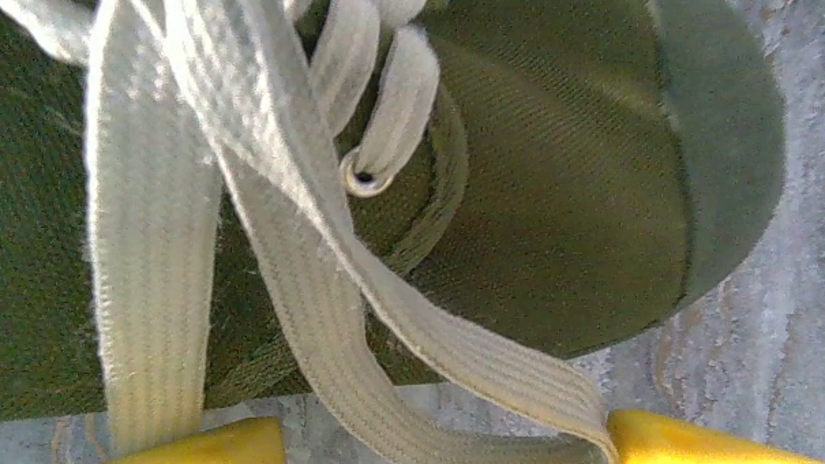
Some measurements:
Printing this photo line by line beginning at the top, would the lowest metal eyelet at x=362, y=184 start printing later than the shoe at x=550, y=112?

yes

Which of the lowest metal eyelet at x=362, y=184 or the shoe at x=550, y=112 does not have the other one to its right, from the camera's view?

the shoe

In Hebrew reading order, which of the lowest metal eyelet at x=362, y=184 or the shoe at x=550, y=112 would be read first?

the shoe

